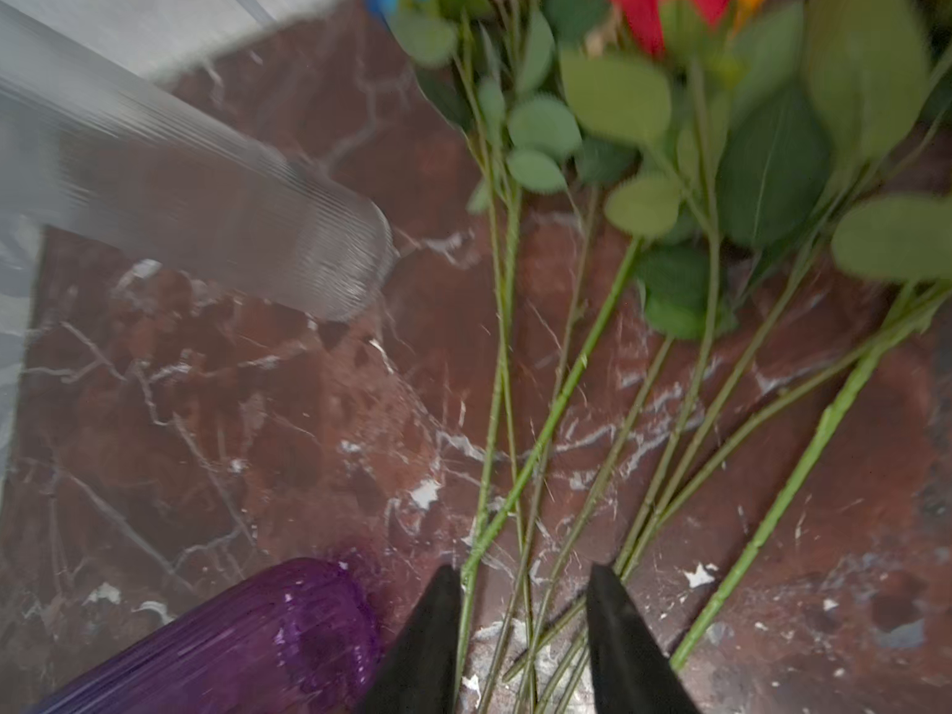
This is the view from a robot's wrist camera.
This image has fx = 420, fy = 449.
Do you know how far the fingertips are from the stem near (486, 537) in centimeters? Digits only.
14.4
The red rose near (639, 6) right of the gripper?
Yes
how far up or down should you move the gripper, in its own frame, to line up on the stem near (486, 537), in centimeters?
down 10.4
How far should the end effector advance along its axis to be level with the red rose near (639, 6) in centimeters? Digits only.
15.9
